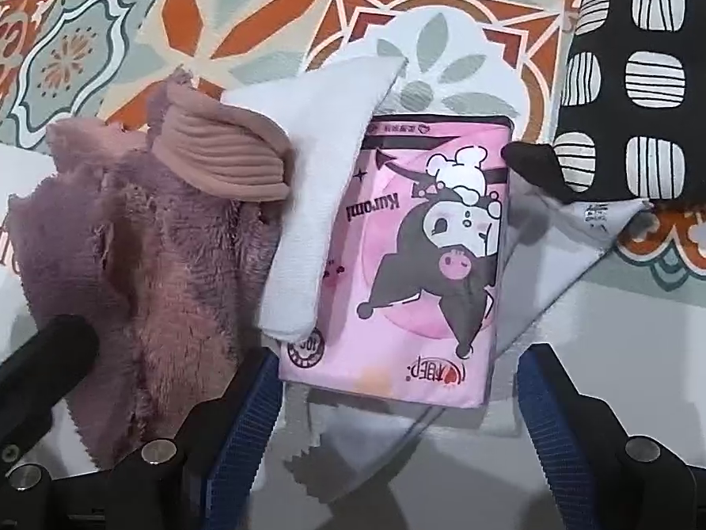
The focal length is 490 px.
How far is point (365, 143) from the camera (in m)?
0.12
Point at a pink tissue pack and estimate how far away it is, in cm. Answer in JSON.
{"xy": [406, 318], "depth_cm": 10.6}
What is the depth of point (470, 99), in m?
0.15
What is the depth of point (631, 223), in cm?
13.6
